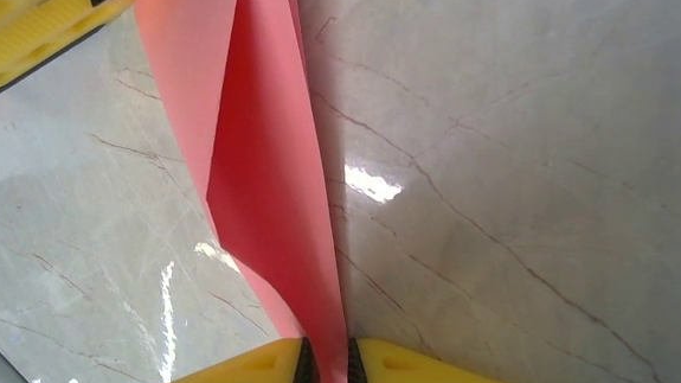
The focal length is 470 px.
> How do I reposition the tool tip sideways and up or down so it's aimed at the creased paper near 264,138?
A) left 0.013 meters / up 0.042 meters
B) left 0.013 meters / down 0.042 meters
A
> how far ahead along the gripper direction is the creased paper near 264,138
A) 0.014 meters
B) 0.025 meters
A
